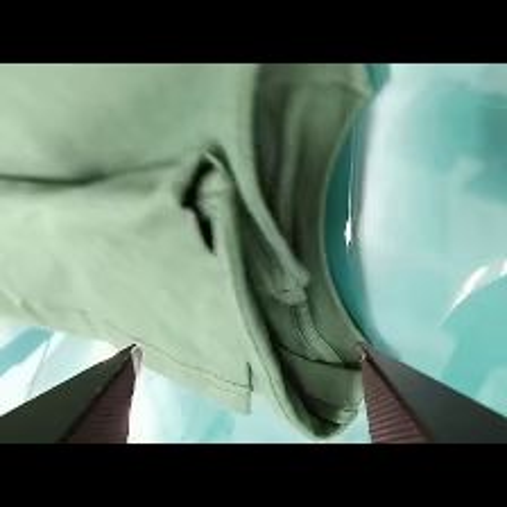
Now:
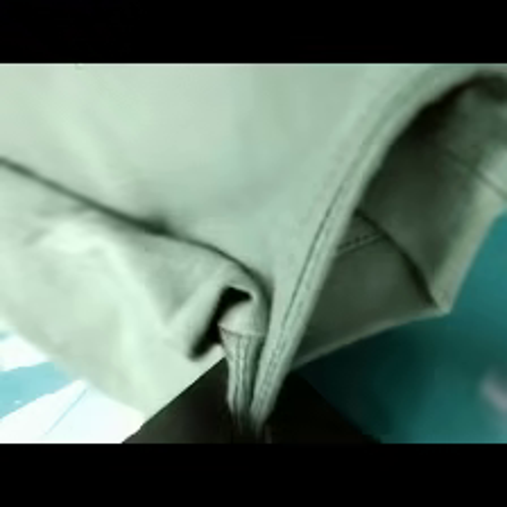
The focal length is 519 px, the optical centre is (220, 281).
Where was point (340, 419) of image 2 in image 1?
on the gripper
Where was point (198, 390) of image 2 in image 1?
on the gripper
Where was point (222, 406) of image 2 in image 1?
on the gripper
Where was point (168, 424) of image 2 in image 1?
on the gripper
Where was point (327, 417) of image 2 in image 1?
on the gripper
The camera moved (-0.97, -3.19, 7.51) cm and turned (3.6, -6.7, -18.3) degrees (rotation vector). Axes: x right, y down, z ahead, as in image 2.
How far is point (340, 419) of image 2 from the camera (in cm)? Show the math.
Match in image 1: it moves with the camera, so can't triangulate
Estimated depth ≈ 11.5 cm
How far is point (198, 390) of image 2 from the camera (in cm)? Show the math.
Match in image 1: it moves with the camera, so can't triangulate
Estimated depth ≈ 12.9 cm
